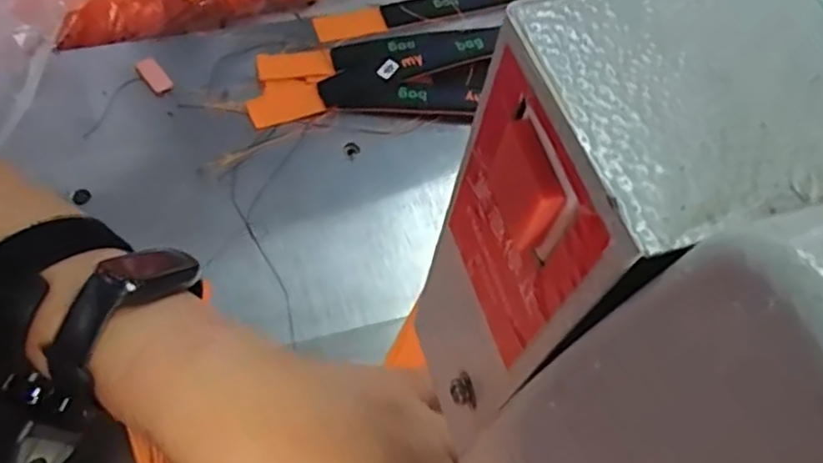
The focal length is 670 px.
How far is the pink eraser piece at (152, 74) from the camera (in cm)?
40.0
